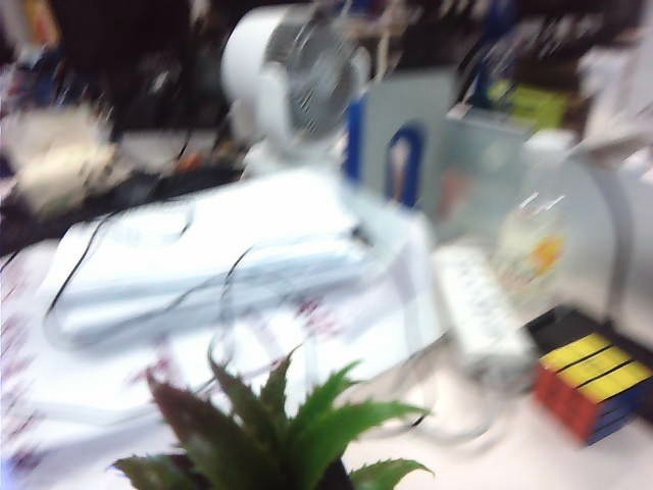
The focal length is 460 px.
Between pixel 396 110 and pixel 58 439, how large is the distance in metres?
0.493

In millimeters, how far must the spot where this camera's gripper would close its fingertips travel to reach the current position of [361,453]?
309

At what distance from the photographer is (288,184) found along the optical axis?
653mm

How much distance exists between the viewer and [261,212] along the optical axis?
22.66 inches

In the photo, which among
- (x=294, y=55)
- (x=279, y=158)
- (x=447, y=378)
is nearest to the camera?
(x=447, y=378)

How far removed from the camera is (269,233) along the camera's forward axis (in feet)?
1.729

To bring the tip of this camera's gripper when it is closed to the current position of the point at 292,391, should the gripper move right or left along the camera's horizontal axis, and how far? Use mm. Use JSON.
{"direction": "left", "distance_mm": 26}

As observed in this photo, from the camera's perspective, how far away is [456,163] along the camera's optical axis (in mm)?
674

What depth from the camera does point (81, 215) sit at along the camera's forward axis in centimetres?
66.7

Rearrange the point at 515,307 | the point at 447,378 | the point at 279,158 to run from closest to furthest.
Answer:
the point at 447,378 → the point at 515,307 → the point at 279,158

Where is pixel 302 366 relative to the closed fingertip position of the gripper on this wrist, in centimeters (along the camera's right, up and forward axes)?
(-1.8, -7.4, 32.4)

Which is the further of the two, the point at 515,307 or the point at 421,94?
the point at 421,94

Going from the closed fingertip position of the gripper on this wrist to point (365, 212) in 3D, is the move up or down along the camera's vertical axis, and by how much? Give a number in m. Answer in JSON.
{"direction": "up", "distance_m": 0.076}

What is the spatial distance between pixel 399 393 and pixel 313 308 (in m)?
0.121

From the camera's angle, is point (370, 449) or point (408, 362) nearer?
point (370, 449)

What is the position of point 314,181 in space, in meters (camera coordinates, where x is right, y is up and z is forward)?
(-0.025, 0.089, 0.659)

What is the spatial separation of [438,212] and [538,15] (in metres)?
0.333

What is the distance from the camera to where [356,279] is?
1.676ft

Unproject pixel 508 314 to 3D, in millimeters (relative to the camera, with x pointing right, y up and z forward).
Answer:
(175, -71, 462)

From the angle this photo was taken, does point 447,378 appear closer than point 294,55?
Yes

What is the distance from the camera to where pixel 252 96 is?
2.396 feet

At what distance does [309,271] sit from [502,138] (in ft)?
1.024

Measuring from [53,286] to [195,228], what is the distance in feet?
0.511

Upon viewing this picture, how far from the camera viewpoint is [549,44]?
729mm

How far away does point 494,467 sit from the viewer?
36.4cm

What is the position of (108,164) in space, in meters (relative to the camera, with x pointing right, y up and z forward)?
(-0.340, 0.120, 0.708)

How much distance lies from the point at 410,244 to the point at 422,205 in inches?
7.54
